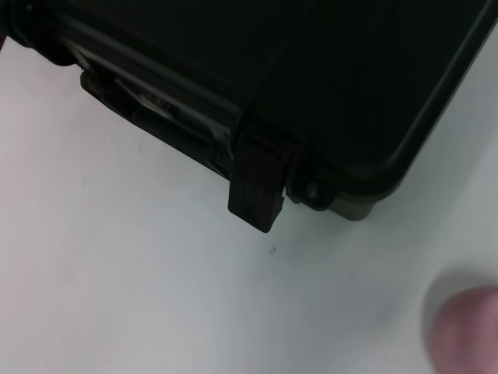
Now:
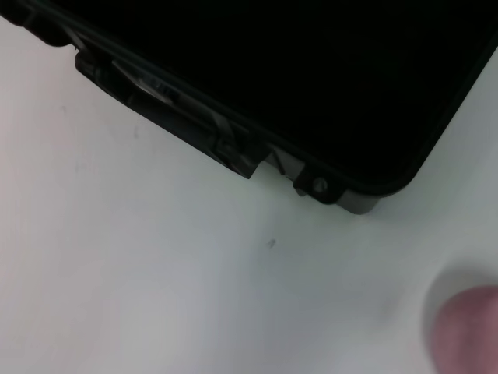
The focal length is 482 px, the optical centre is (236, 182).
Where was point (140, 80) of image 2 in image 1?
[142, 96]
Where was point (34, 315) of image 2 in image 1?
[43, 326]
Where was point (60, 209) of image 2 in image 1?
[67, 222]
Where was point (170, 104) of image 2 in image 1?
[171, 118]
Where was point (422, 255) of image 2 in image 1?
[418, 258]
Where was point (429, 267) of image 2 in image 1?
[426, 271]
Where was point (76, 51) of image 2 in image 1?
[81, 70]
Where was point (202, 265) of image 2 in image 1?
[205, 273]
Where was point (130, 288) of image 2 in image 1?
[135, 298]
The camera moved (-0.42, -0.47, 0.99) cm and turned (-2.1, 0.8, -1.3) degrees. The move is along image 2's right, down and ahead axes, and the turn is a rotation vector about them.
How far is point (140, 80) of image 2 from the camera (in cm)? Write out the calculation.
Match in image 1: (142, 96)
Lens distortion: small
Without the rotation = (142, 96) rotated by (2.1, -0.8, 1.3) degrees = (136, 75)
Disparity in y = 75 - 80 = -5 px, too small to triangulate
Depth ≈ 25.4 cm
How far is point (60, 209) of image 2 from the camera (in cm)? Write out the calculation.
Match in image 1: (67, 222)
Lens distortion: small
Without the rotation = (67, 222) rotated by (2.1, -0.8, 1.3) degrees = (59, 200)
Disparity in y = 200 - 209 = -9 px, too small to triangulate
Depth ≈ 31.3 cm
